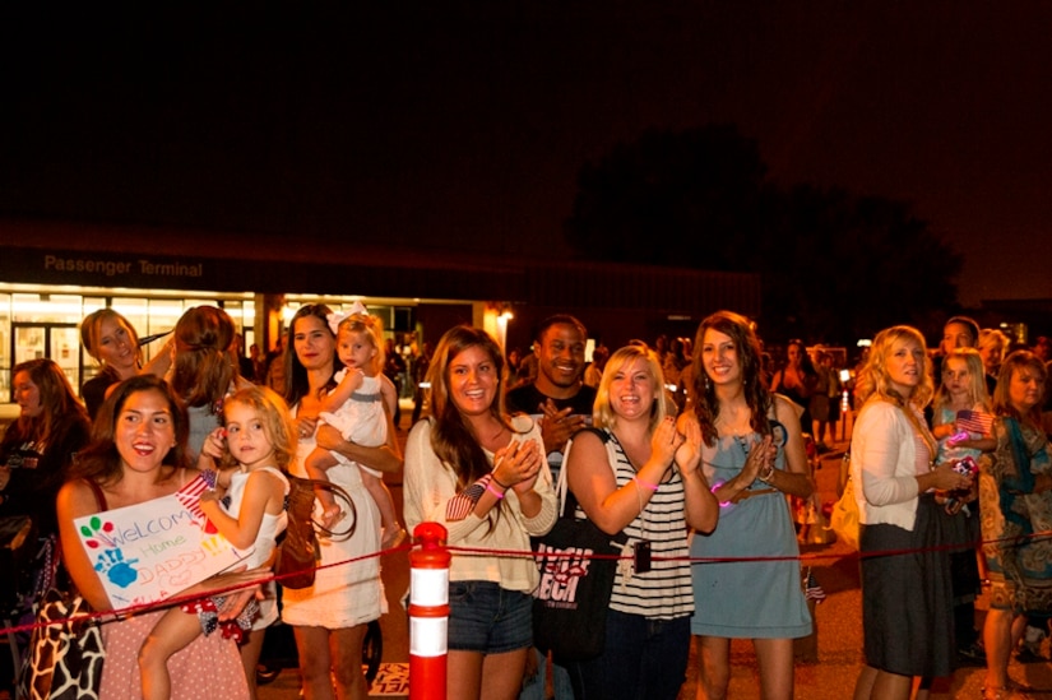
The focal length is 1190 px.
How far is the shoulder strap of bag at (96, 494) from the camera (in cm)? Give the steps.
Opposite edges: (90, 479), (105, 511)
Actual size ~ 11.6 cm
Size in pixels = sqrt((105 - 90)**2 + (511 - 479)**2) = 35 px
Distance = focal length * actual size / size in pixels = 1190 * 11.6 / 35 = 394.4 cm
